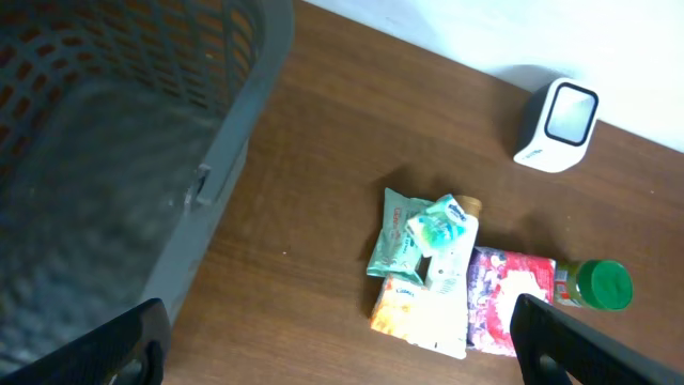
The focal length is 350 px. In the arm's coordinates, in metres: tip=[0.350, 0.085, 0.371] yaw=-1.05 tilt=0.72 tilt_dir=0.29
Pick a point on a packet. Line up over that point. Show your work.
Packet: at (398, 255)
Where the gripper would land: (286, 285)
Offset right in the picture ≈ 0.143 m
Offset up in the picture ≈ 0.041 m
Picture right, in the arm's axes = (cos(yaw), sin(yaw)) = (cos(-1.05), sin(-1.05)) = (0.498, -0.867)
Picture up, in the arm's axes = (-sin(yaw), cos(yaw)) = (0.867, 0.498)
Move = offset right × picture right + offset up × picture up = 0.143 × (0.498, -0.867) + 0.041 × (0.867, 0.498) = (0.107, -0.104) m
Target = tip + move = (0.350, 0.085) + (0.107, -0.104) = (0.457, -0.019) m
Length of the move = √(0.107² + (-0.104)²) = 0.149 m
Lined up before moving (within 0.02 m)? 0.149 ≥ 0.02, so no
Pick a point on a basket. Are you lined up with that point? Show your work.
Basket: at (139, 76)
Where the gripper would land: (286, 285)
Offset right in the picture ≈ -0.192 m
Offset up in the picture ≈ 0.248 m
Picture right, in the arm's axes = (cos(yaw), sin(yaw)) = (cos(-1.05), sin(-1.05)) = (0.498, -0.867)
Picture up, in the arm's axes = (-sin(yaw), cos(yaw)) = (0.867, 0.498)
Move = offset right × picture right + offset up × picture up = -0.192 × (0.498, -0.867) + 0.248 × (0.867, 0.498) = (0.119, 0.290) m
Target = tip + move = (0.350, 0.085) + (0.119, 0.290) = (0.469, 0.375) m
Length of the move = √(0.119² + 0.290²) = 0.313 m
Lined up (within 0.02 m)? 0.313 ≥ 0.02, so no
